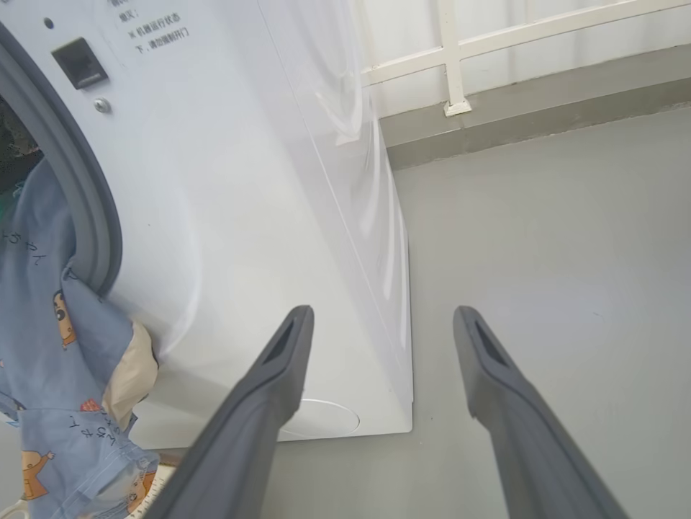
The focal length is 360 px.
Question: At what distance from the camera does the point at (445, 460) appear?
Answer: It's roughly 384 millimetres from the lens.

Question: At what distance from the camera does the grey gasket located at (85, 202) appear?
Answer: It's roughly 242 millimetres from the lens.

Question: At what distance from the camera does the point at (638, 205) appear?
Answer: It's roughly 552 millimetres from the lens.

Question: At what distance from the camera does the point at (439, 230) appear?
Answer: It's roughly 680 millimetres from the lens.

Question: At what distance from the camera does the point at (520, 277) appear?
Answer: It's roughly 534 millimetres from the lens.

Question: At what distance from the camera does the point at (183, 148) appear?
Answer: It's roughly 190 millimetres from the lens.

